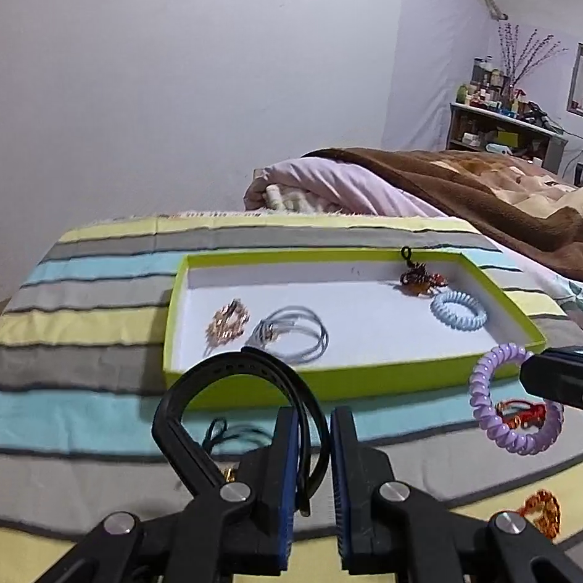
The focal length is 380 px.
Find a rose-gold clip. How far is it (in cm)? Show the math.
Position in the image: (229, 321)
Opposite edges: (205, 338), (248, 310)
Span in the image = √((248 − 205)² + (338 − 310)²) = 51 px
Real span ≈ 4.1 cm
Depth = focal length × real span / span in the image = 380 × 4.1 / 51 = 30.5 cm
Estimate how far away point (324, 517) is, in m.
0.176
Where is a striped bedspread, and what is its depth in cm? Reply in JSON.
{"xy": [71, 326], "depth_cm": 27.1}
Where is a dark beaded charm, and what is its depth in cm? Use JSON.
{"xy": [418, 277], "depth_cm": 34.9}
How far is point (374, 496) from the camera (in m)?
0.076
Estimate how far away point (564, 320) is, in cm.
34.4
